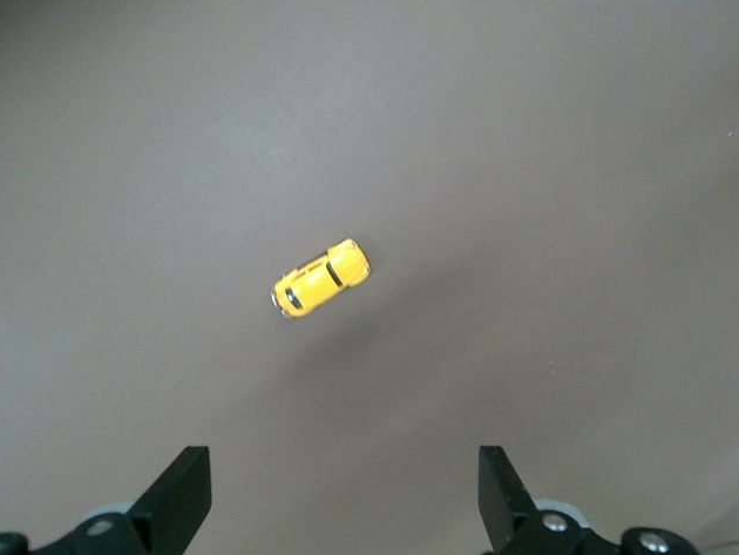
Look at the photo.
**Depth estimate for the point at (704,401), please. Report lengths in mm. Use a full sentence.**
The point at (704,401) has a depth from the camera of 585 millimetres.

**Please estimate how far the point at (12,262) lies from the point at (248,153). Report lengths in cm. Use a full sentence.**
The straight-line distance between the point at (12,262) and the point at (248,153) is 27.0 centimetres.

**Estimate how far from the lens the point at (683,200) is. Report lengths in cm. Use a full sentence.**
Relative to the camera, the point at (683,200) sits at a depth of 53.6 centimetres.

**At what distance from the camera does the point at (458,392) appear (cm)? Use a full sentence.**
From the lens, the point at (458,392) is about 54.8 centimetres away.

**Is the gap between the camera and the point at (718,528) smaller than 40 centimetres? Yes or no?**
No

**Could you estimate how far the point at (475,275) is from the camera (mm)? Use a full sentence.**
From the lens, the point at (475,275) is about 526 millimetres away.

